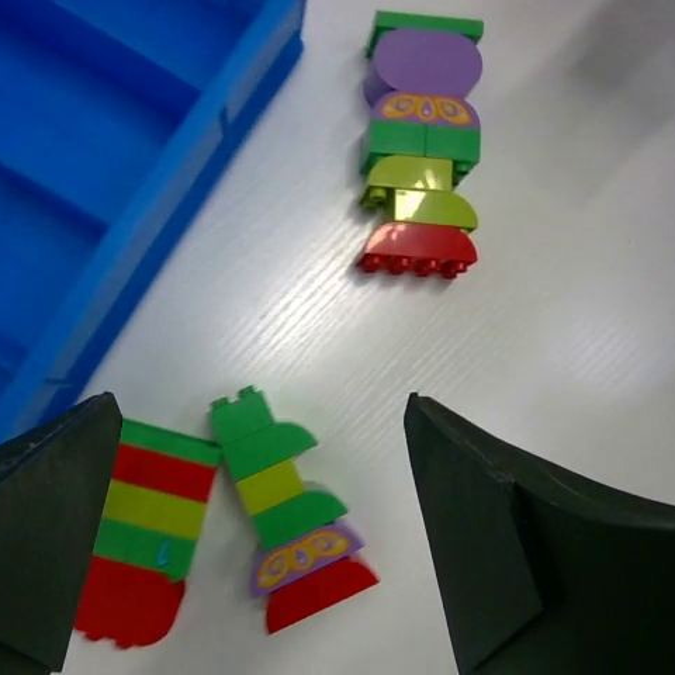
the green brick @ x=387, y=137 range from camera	31 centimeters
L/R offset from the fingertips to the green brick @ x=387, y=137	right by 7 centimeters
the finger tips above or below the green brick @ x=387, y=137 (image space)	below
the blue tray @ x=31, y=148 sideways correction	left by 14 centimeters
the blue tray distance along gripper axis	21 centimeters
